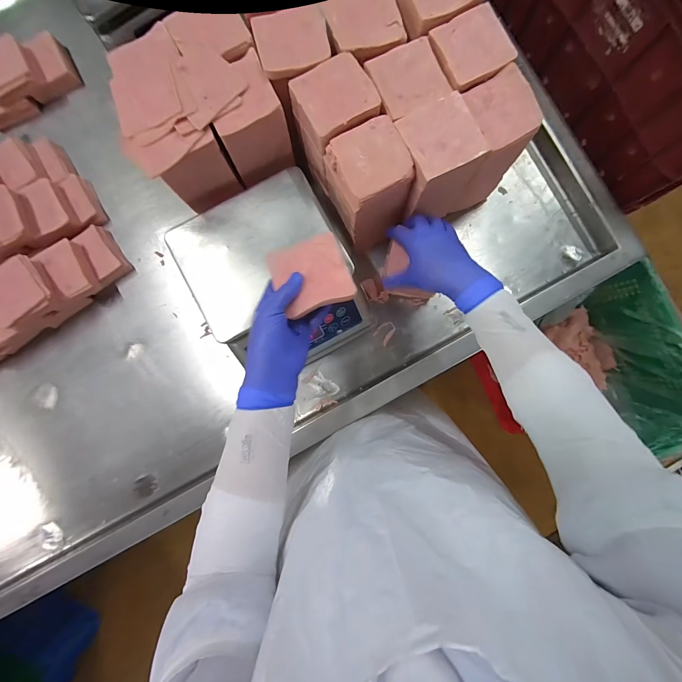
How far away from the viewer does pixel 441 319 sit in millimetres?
582

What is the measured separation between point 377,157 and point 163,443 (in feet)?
1.86

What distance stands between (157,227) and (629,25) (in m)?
0.82

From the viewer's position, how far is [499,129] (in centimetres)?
40.5

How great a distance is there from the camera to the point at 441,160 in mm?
397

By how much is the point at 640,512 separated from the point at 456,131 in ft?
1.40

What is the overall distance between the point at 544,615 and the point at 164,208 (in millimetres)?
779

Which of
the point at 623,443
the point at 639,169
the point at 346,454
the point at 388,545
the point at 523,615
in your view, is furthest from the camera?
the point at 639,169

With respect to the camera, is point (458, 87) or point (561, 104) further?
point (561, 104)

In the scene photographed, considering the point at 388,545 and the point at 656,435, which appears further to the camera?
the point at 656,435

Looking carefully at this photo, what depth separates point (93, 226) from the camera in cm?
58.2

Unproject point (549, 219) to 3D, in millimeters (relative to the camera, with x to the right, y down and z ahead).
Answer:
(380, -221, 588)

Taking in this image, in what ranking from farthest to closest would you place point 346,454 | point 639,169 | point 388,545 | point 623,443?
point 639,169
point 346,454
point 623,443
point 388,545

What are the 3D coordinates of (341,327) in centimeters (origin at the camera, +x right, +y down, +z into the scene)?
(0.0, -2.2, 52.3)

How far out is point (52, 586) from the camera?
0.53 m

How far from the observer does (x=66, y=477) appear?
1.894 ft

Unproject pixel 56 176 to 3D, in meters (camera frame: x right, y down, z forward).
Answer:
(-0.519, -0.300, 0.588)

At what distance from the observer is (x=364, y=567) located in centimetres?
21.7

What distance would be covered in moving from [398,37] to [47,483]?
2.968 feet

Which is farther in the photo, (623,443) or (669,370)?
(669,370)

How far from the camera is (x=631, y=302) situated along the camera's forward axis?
0.91 metres

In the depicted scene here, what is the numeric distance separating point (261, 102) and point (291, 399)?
37.5 centimetres

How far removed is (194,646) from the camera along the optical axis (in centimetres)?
24.5
